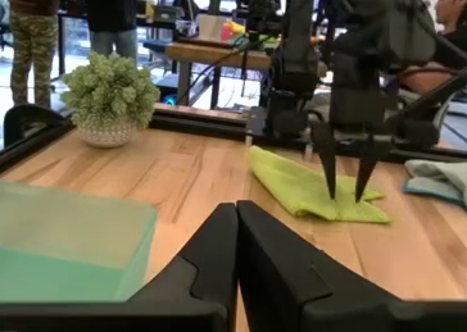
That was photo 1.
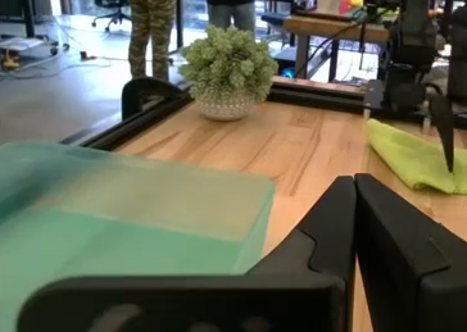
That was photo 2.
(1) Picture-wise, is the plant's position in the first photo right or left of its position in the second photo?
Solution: left
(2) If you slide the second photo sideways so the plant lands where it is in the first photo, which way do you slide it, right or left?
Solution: left
